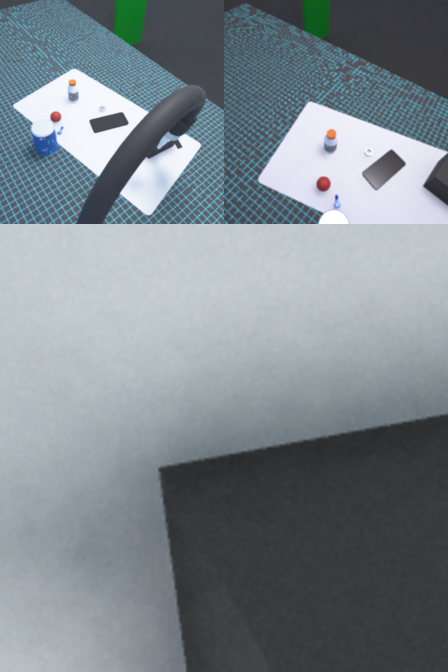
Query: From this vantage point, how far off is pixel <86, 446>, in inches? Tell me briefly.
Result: The depth is 5.9 inches.
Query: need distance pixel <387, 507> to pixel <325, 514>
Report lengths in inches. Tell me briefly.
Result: My estimate is 0.3 inches.
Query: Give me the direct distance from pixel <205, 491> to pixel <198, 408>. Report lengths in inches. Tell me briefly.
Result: ~0.7 inches
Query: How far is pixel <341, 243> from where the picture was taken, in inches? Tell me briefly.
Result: Around 5.9 inches.
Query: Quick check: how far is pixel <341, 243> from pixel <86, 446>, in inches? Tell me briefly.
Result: Estimated: 2.0 inches.
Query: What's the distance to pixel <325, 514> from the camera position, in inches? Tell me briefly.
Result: 5.1 inches from the camera.
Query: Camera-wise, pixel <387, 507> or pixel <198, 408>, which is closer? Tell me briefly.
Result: Should be pixel <387, 507>.
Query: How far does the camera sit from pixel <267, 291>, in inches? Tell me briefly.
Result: I'd estimate 5.9 inches.
